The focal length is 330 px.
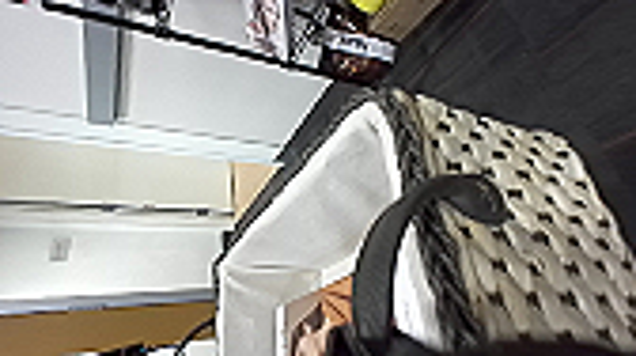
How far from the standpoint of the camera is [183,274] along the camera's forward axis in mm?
2824

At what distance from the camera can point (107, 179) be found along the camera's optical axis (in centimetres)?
252.3

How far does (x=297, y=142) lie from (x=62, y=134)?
49.67 inches

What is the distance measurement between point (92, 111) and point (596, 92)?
1900mm

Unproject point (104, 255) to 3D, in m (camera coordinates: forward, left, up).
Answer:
(2.613, 1.626, -0.593)

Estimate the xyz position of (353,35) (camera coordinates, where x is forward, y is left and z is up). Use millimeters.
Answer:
(1122, -154, 494)

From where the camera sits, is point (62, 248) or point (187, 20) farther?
point (62, 248)

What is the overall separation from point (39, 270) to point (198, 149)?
1.620m

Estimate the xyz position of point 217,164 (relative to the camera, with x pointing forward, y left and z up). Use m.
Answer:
(2.848, 0.785, 0.140)

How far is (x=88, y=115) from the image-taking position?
5.172 feet

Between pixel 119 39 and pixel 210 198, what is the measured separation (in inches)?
73.85

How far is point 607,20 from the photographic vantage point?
0.808 meters

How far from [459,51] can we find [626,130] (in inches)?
22.54

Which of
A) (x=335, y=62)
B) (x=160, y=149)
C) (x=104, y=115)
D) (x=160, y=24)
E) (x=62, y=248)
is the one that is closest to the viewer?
(x=160, y=24)

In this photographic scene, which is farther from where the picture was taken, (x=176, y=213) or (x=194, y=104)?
(x=176, y=213)

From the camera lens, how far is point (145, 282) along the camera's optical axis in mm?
2687

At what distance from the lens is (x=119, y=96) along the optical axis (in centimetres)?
156.5

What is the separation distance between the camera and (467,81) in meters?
1.142

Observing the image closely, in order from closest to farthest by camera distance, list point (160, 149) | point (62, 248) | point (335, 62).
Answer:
point (335, 62) < point (160, 149) < point (62, 248)

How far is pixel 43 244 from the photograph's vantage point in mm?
2466

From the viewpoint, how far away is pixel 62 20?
1213 millimetres

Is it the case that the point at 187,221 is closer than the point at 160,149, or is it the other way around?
the point at 160,149

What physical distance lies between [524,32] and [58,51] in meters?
1.678
